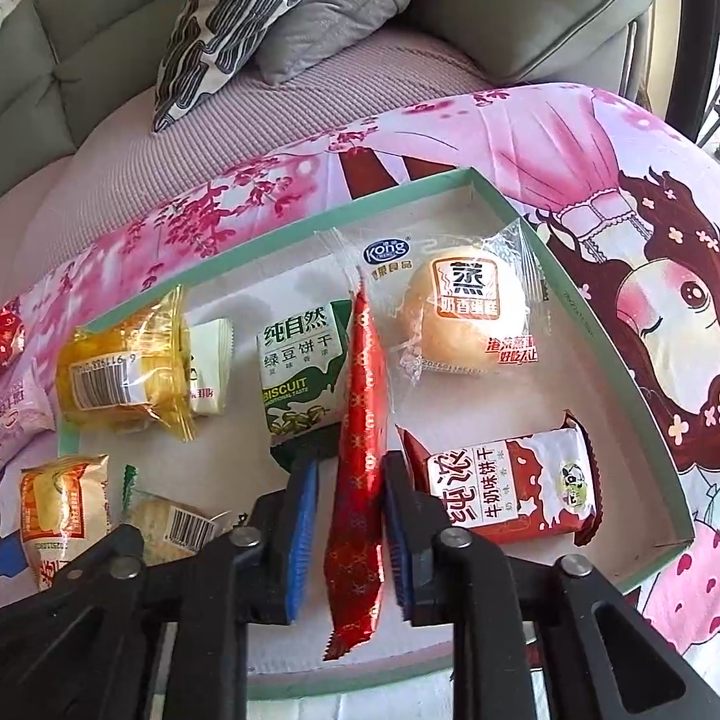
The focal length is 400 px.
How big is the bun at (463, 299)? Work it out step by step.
Physical size ≈ 5.1 cm
Endpoints: (457, 370), (468, 246)
Size in the image = sqrt((468 - 457)^2 + (370 - 246)^2) = 124 px
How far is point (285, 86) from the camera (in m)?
0.375
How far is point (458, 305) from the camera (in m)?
0.149
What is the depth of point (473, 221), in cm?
22.4
